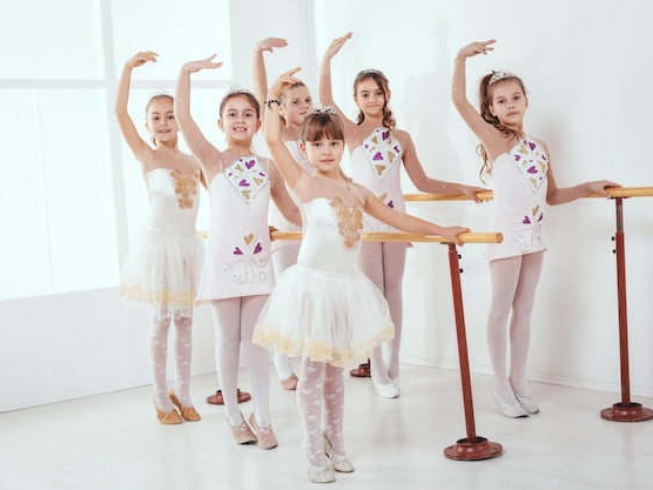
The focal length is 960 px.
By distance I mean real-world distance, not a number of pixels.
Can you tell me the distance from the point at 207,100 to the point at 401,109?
117 cm

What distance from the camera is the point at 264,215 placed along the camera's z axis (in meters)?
3.66

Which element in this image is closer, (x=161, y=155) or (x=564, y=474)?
(x=564, y=474)

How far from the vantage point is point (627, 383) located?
370cm

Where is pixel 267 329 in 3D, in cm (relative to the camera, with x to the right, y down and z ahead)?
(-19, 28, 314)

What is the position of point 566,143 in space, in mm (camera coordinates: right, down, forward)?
(1052, -442, 4219)

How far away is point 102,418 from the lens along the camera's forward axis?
426 cm

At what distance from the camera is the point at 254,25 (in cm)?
531

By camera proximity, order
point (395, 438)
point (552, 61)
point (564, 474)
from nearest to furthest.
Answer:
point (564, 474) < point (395, 438) < point (552, 61)

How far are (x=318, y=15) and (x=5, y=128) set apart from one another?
90.7 inches

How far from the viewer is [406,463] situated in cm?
328

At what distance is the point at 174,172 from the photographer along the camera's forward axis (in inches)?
161

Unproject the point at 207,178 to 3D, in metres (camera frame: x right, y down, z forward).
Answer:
(-0.46, -0.26, 3.68)

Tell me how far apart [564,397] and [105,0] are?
9.64ft

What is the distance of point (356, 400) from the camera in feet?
14.0

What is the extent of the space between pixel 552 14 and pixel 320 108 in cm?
150

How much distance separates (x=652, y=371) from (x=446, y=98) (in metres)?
1.66

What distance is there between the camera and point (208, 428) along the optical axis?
396 centimetres

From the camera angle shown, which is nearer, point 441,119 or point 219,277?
point 219,277

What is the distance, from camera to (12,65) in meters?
6.40

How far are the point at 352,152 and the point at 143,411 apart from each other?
1507mm

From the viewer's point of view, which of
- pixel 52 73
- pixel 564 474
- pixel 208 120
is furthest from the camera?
pixel 52 73

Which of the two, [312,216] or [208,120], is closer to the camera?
[312,216]
